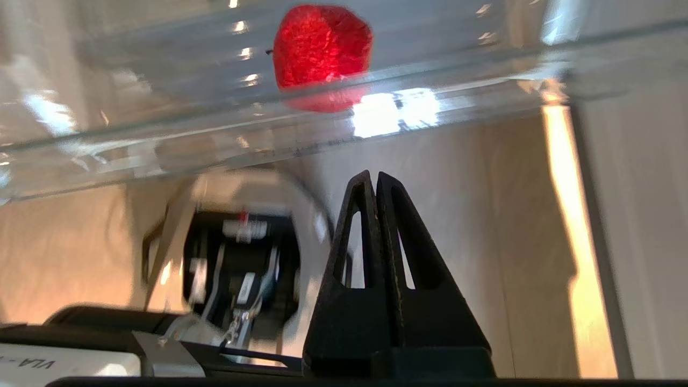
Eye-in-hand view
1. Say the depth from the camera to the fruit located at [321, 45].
24 cm
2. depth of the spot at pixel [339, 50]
25 cm
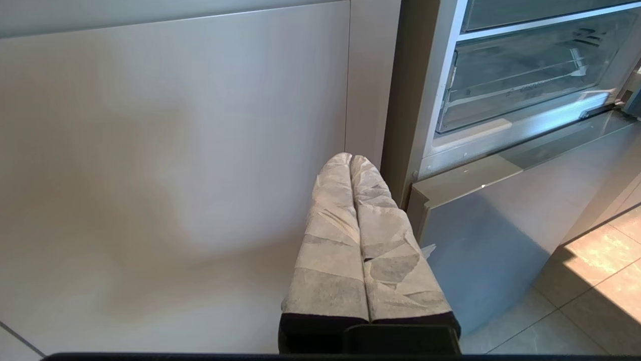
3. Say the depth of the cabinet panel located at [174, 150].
34 cm
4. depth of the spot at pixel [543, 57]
60 cm
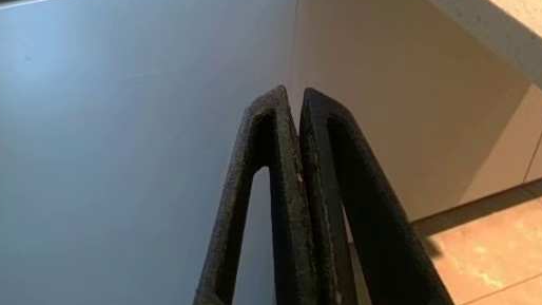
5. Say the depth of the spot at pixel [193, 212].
98 cm
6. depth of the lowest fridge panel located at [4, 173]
79 cm
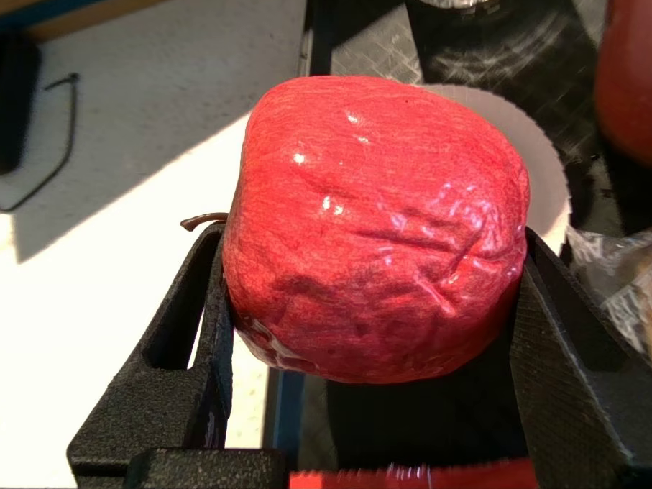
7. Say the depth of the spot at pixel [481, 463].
17 cm
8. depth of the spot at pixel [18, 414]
26 cm
